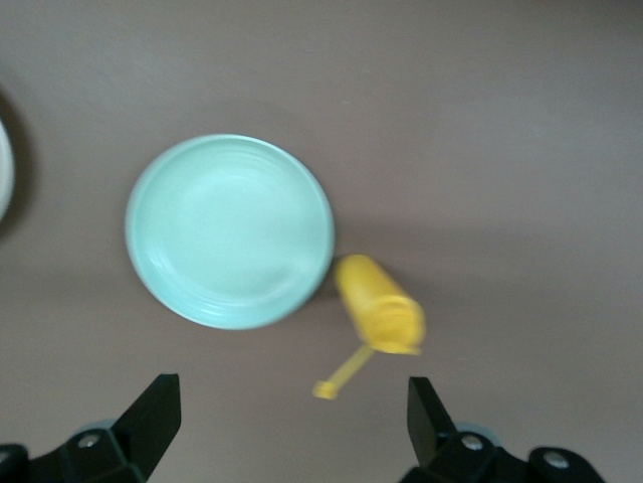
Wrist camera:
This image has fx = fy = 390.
Query: Tell me the distance from the viewpoint to the point at x=447, y=301. (in cm) A rough figure will do. Reply in plain English.
Result: Its depth is about 46 cm.
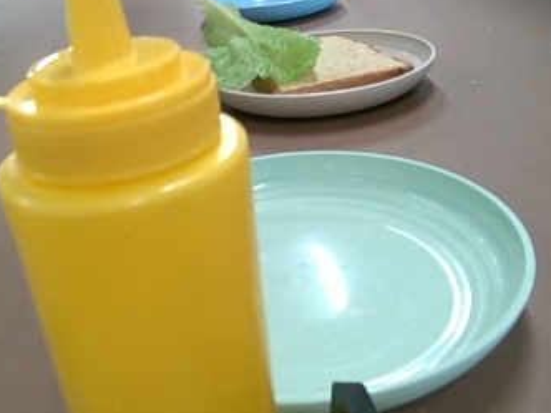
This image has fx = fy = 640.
Query: Tell me the distance from the viewpoint to the point at x=93, y=24. (in cm) A rough figure will do. Reply in plain English.
Result: Its depth is about 10 cm.
